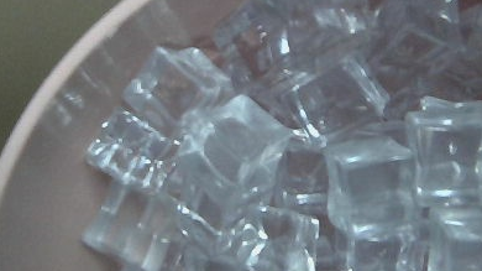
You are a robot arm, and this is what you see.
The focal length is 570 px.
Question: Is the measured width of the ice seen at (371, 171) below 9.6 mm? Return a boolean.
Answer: false

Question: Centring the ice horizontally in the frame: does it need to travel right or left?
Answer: left

